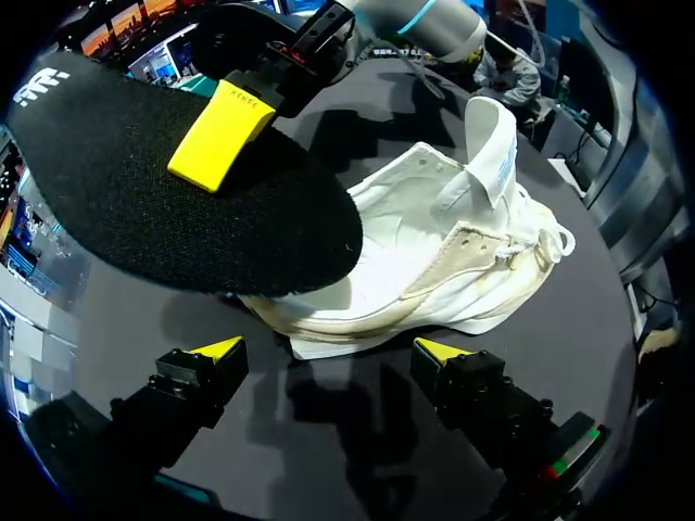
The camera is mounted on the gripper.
Query: please estimate depth for pixel x=219, y=330
Result: 19.7 centimeters
Query: For this image, determine the depth of the insole at x=163, y=205.
Result: 5.6 centimeters
Query: Would you say pixel x=344, y=243 or pixel x=422, y=183 is farther from the camera?
Result: pixel x=422, y=183
